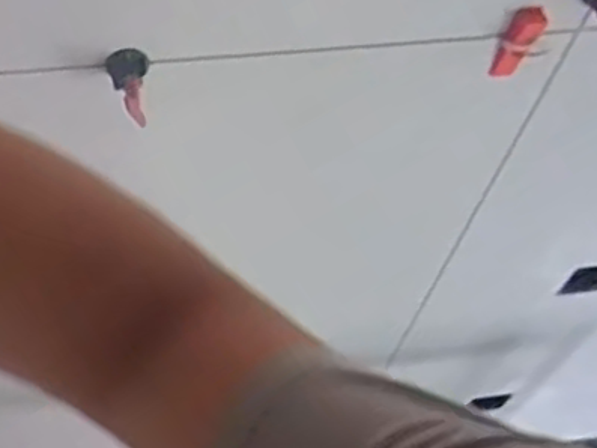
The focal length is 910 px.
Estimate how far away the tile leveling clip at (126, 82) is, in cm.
67.3
